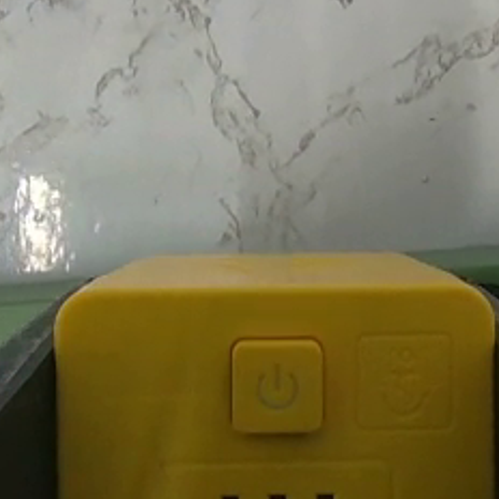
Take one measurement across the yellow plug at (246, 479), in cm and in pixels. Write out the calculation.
True span ≈ 5.5 cm
Edges: (61, 479), (491, 479)
Span in the image = 491 − 61 = 430 px
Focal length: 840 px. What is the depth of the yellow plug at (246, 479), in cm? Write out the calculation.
Depth = focal length × true span / span in the image = 840 × 5.5 / 430 = 10.7 cm
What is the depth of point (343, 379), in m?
0.108
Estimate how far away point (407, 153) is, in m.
0.209
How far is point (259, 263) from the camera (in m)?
0.142
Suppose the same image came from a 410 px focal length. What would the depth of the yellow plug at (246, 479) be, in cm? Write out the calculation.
Depth = focal length × true span / span in the image = 410 × 5.5 / 430 = 5.2 cm
